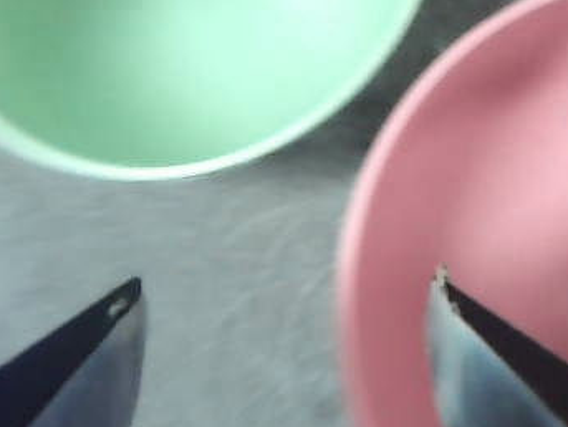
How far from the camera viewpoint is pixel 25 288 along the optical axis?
268 millimetres

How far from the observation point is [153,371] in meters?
0.26

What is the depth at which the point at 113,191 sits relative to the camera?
0.27 m

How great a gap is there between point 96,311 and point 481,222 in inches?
5.90

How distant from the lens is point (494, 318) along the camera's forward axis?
116 millimetres

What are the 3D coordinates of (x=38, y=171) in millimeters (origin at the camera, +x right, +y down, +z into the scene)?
(-89, -15, 272)

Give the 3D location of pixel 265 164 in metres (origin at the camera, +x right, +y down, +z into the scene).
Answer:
(-0.006, -0.017, 0.263)

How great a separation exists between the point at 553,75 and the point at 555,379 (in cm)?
13.9

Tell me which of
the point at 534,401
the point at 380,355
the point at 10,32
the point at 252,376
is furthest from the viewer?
the point at 252,376

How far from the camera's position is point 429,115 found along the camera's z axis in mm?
193

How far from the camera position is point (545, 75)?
0.21 metres

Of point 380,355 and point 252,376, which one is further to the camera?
point 252,376

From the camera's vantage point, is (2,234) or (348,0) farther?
(2,234)

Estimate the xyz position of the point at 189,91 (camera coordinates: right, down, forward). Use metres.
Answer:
(-0.032, -0.041, 0.252)

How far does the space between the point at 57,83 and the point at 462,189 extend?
13.0 cm

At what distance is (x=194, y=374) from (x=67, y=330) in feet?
0.51

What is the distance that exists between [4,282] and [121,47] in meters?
0.09

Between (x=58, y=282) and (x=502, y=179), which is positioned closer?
(x=502, y=179)

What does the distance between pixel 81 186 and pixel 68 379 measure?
0.18 metres

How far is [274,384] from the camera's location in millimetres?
257

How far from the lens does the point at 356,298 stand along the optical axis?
186mm

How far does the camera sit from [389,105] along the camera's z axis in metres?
0.26

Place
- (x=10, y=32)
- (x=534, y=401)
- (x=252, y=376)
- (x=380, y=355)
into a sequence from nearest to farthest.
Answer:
(x=534, y=401)
(x=380, y=355)
(x=10, y=32)
(x=252, y=376)
